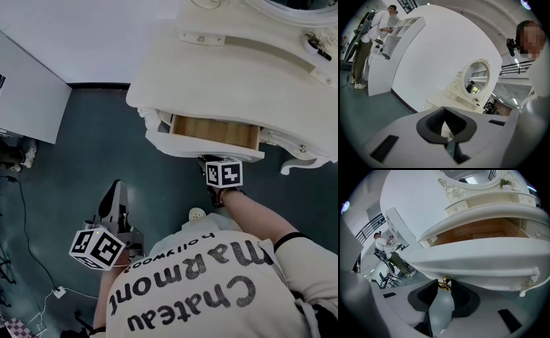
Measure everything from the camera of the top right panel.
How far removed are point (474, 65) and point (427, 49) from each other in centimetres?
85.9

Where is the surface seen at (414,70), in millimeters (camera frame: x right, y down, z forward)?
(-552, -213, 796)

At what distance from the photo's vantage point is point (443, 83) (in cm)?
78.1

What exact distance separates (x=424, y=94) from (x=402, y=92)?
0.551 metres

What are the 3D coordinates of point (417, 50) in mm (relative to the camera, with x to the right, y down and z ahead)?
(-517, -603, 769)

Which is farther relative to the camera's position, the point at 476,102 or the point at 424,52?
the point at 424,52

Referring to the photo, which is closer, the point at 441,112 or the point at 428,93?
the point at 441,112

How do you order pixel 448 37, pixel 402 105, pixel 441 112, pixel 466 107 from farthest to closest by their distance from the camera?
1. pixel 402 105
2. pixel 448 37
3. pixel 466 107
4. pixel 441 112

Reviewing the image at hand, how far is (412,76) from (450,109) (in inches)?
37.05

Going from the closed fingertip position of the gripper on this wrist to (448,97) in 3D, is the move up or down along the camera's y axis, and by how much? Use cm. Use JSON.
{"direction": "down", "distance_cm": 14.4}

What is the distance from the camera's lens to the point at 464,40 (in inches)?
27.61

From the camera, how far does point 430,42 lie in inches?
29.27

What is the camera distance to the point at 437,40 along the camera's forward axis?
2.408 ft

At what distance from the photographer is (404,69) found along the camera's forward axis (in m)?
0.807

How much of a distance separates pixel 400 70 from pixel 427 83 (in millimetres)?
695

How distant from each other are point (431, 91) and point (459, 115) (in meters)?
0.779

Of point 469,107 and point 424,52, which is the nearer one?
point 469,107

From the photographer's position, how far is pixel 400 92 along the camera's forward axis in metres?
0.847

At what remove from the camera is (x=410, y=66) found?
795 millimetres

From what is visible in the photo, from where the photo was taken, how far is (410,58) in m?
0.787

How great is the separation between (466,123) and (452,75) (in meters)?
0.738

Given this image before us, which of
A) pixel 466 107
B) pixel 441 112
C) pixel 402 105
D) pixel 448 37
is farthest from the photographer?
pixel 402 105

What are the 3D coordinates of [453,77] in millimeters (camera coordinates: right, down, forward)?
(143, -77, 766)

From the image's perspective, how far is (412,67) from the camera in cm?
79.5

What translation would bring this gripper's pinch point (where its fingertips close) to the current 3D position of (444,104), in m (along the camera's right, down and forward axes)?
(-0.009, 0.151, 0.330)

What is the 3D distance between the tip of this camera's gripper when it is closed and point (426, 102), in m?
0.337

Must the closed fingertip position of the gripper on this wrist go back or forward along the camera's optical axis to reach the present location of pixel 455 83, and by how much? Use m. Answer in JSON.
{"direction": "forward", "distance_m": 0.631}
